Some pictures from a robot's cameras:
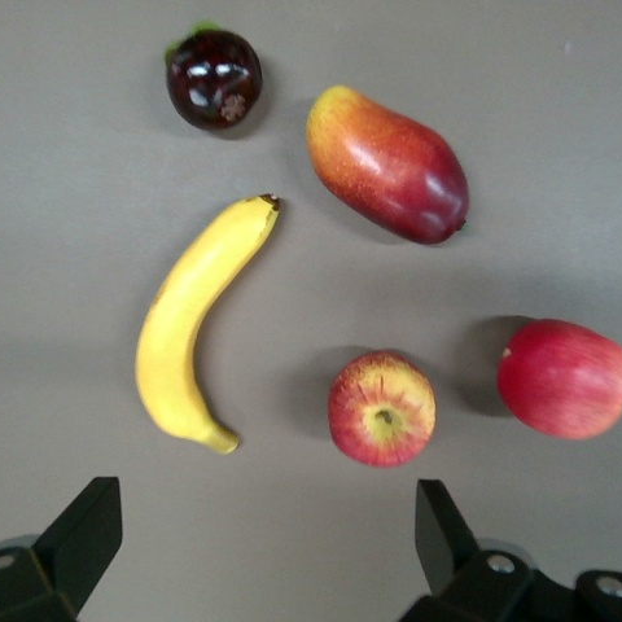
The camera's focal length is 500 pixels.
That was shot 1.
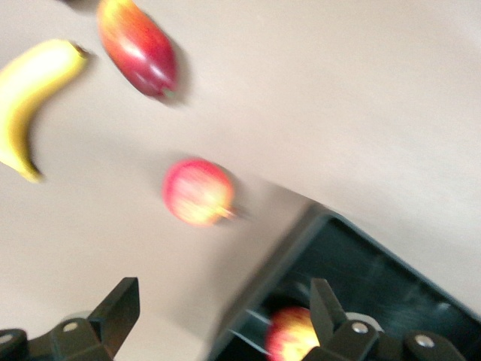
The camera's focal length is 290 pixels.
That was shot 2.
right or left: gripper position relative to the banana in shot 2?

right

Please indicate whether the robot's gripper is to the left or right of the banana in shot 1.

right

